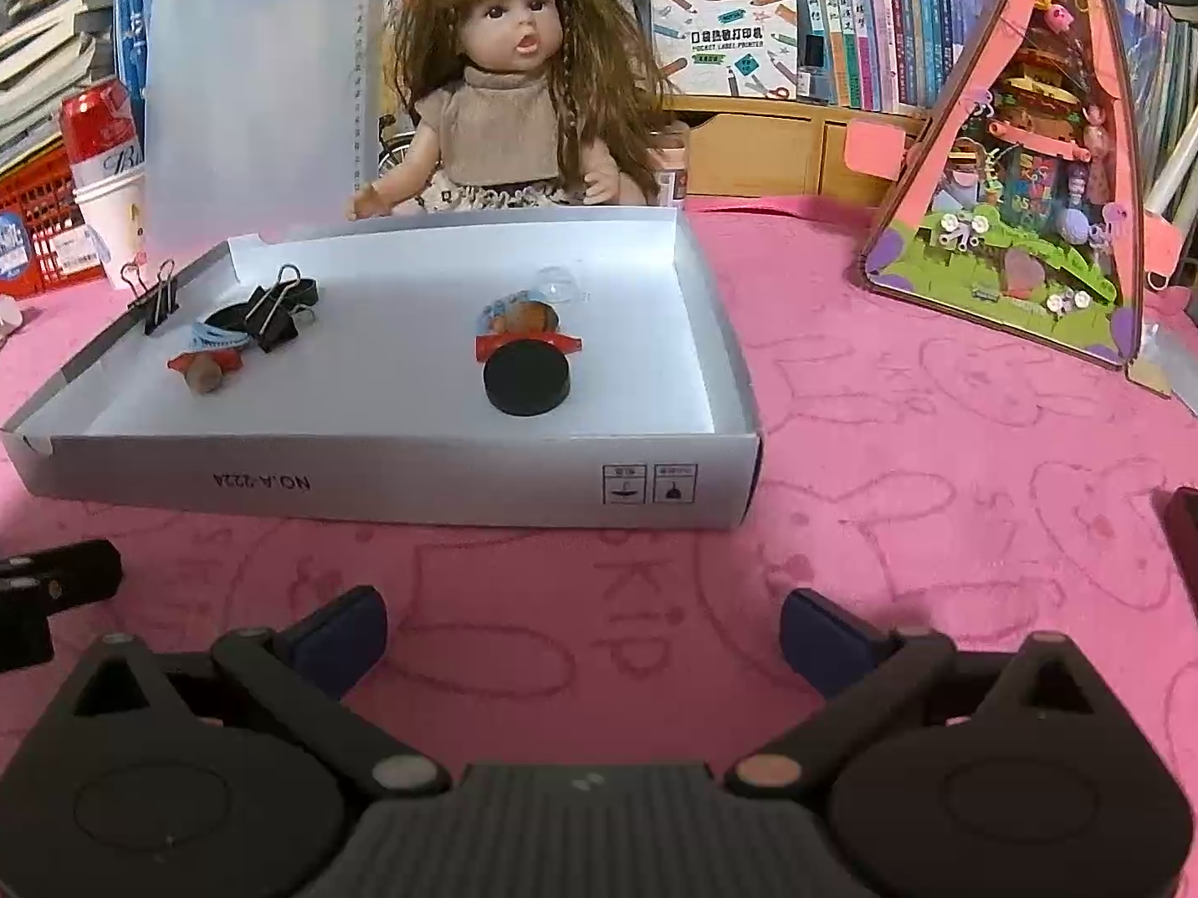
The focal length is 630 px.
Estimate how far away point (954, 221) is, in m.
0.289
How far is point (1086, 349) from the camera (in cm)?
27.6
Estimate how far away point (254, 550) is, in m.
0.177
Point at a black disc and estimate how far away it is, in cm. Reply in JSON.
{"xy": [524, 372], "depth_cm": 24.0}
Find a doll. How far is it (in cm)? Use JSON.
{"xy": [529, 82], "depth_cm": 35.7}
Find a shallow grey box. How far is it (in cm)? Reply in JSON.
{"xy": [371, 418], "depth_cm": 23.6}
